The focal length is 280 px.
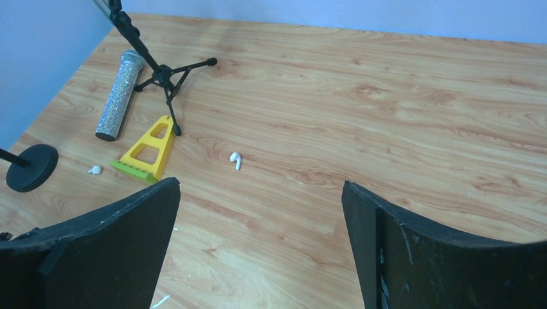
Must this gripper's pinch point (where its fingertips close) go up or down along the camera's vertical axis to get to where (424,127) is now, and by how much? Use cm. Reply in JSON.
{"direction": "up", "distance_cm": 5.7}

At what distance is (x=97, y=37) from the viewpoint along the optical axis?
2.689ft

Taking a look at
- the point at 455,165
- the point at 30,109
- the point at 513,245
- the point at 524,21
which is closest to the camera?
the point at 513,245

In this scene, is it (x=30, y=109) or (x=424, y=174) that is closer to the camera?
(x=424, y=174)

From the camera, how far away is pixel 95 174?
1.790 ft

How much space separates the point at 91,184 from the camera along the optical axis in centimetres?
53.5

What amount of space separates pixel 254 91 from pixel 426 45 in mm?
332

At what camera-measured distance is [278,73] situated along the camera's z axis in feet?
1.829

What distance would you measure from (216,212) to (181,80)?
11.82 inches

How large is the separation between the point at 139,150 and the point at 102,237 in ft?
1.650

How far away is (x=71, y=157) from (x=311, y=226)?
0.528 m

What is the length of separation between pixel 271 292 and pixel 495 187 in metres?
0.334

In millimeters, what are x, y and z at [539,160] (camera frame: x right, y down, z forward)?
(364, 10, 371)

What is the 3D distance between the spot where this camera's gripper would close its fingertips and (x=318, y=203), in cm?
28.2

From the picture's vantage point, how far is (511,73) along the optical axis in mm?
440

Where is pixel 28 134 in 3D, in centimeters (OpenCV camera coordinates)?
(-58.1, -4.3, 65.6)

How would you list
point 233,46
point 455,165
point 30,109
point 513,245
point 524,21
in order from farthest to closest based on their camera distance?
point 30,109, point 233,46, point 524,21, point 455,165, point 513,245

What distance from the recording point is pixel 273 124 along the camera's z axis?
50.2cm

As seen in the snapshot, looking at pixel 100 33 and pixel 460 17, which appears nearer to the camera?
pixel 460 17

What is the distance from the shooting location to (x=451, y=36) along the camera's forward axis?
501mm

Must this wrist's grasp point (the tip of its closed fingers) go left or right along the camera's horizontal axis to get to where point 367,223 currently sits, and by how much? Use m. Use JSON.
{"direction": "right", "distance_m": 0.045}

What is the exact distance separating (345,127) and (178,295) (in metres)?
0.366

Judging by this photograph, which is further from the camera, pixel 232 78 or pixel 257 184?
pixel 232 78

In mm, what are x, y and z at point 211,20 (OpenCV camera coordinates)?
(-149, -337, 699)

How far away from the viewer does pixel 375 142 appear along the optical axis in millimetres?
439

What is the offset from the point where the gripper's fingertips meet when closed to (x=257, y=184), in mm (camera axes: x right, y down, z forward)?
(-16, 34, 304)

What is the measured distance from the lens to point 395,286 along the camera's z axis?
87mm
